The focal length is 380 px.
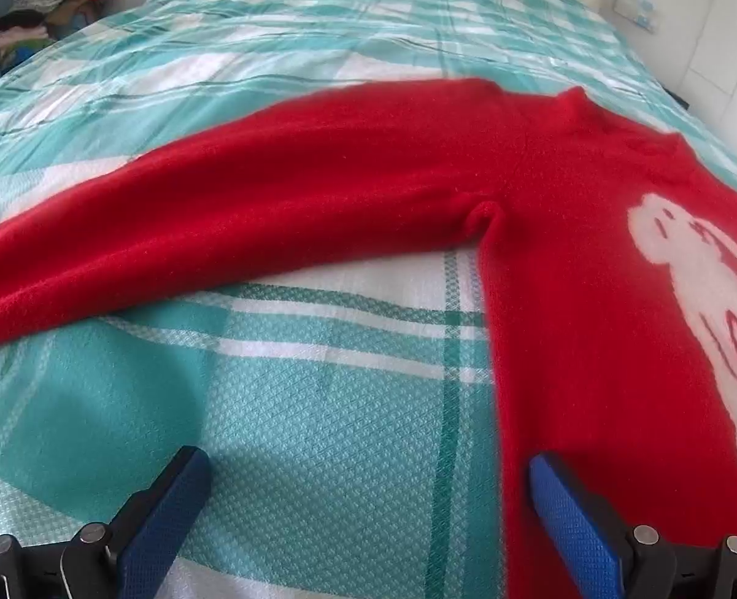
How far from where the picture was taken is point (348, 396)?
0.340 ft

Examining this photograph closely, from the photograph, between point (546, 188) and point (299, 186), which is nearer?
point (299, 186)

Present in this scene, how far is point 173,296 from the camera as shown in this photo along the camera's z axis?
0.398ft

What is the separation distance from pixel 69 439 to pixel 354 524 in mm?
87

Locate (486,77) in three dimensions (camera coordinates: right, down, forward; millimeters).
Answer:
(102, -199, 282)

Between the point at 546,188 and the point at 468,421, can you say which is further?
the point at 546,188

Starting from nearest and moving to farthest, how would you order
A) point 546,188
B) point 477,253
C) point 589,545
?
point 589,545 → point 477,253 → point 546,188

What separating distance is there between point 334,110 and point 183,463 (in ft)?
0.570

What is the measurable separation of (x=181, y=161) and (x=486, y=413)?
6.13 inches

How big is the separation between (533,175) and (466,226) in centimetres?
6.4

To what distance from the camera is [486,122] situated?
0.654ft

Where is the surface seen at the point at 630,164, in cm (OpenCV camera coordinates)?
(19.1, -10.6, 21.9)

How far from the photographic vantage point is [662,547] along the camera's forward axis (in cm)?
4.8

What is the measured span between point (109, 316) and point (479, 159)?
17.5 cm

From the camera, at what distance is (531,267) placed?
13.9 cm

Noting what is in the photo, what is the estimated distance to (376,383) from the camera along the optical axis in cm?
10.8

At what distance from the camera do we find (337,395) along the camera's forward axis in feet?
0.339

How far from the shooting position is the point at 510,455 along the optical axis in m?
0.097

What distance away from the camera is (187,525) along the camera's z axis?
7.4cm

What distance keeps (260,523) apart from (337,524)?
1.9cm

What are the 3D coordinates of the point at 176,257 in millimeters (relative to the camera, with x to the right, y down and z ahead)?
(-68, -16, 122)

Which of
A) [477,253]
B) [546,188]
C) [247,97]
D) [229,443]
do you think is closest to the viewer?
[229,443]

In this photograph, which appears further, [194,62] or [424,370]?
[194,62]
